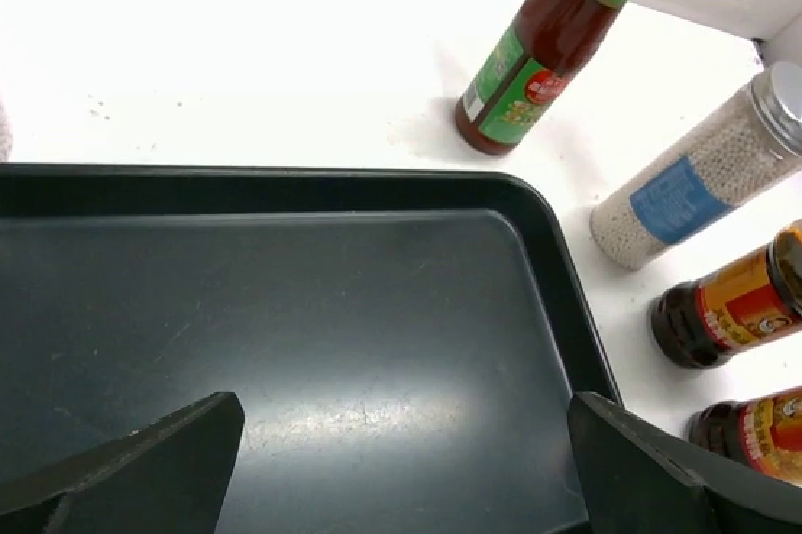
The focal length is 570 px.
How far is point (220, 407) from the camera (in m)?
0.137
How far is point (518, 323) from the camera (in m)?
0.363
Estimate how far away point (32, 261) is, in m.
0.259
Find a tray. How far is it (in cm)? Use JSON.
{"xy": [394, 321], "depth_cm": 32.6}
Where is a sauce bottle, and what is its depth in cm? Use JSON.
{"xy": [558, 28], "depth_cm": 31.5}
